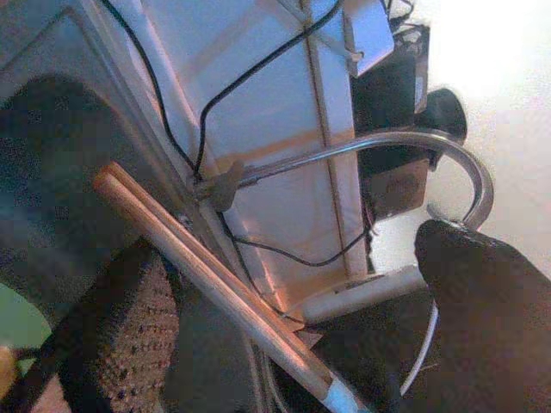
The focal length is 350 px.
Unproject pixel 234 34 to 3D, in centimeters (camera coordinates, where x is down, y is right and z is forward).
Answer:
(-18.8, -4.6, 37.9)

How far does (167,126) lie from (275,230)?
297mm

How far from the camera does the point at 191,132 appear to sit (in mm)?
440

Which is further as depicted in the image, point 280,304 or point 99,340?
point 280,304

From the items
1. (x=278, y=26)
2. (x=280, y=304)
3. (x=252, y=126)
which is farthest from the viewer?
(x=280, y=304)

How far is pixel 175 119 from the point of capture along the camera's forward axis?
1.371 feet

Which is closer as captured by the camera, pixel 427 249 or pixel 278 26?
pixel 427 249

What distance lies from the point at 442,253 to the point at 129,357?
7.4 centimetres

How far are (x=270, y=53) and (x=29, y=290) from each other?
1.171 ft

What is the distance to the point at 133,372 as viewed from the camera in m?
0.064

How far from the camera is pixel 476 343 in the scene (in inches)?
2.81

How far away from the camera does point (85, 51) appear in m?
0.262

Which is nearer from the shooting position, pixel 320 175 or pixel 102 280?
pixel 102 280

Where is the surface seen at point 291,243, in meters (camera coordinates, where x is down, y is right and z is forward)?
(0.072, 0.028, 0.664)

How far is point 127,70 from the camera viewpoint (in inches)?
12.80

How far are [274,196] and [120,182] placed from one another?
0.490 m

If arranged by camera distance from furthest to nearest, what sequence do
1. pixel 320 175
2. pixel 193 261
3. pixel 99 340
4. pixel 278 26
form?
pixel 320 175 > pixel 278 26 > pixel 193 261 > pixel 99 340

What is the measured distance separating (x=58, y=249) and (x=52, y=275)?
0.098 feet

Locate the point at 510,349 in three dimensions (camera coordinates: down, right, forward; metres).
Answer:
(0.027, 0.044, 0.064)

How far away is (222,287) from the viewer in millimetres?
93

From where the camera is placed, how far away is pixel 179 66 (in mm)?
394

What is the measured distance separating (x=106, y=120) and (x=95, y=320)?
303 millimetres

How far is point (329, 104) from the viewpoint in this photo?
454 millimetres
